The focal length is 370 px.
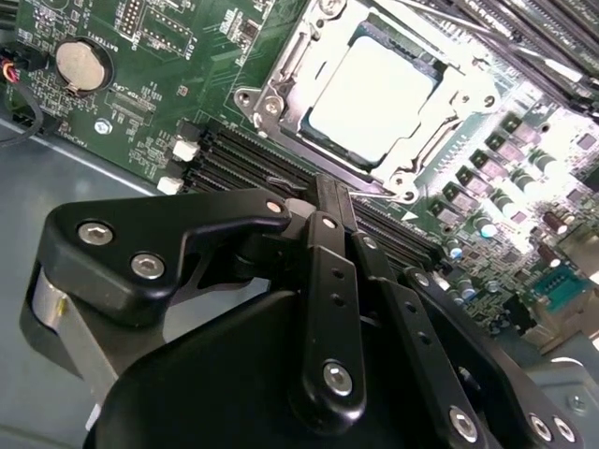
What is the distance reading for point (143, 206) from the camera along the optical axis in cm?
8.6

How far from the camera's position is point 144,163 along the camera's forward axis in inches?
7.28

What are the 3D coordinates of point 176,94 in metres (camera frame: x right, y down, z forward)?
(-0.055, -0.058, 0.167)

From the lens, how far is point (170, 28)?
0.501ft

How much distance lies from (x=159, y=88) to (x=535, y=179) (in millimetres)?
185

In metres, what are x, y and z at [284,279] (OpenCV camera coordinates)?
(-0.004, 0.016, 0.107)

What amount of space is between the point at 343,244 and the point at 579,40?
5.27 inches

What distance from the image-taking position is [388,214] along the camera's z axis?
197 mm

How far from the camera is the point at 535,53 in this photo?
0.152 metres

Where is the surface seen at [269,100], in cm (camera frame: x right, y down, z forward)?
(-1.3, -5.3, 16.1)

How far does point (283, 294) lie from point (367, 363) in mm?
24

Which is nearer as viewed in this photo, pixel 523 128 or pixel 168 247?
pixel 168 247

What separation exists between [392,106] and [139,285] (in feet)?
0.428

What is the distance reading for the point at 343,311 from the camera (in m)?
0.079

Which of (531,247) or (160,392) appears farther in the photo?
(531,247)

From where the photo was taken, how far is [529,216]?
0.640ft

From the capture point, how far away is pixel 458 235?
0.202 metres

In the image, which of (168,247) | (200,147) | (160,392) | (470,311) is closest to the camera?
(160,392)

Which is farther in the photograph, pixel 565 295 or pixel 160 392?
pixel 565 295

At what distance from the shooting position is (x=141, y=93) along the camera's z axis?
16.7 cm

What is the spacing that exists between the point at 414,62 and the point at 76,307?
14.7 centimetres

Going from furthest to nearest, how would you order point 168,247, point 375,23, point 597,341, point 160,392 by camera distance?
point 597,341
point 375,23
point 168,247
point 160,392
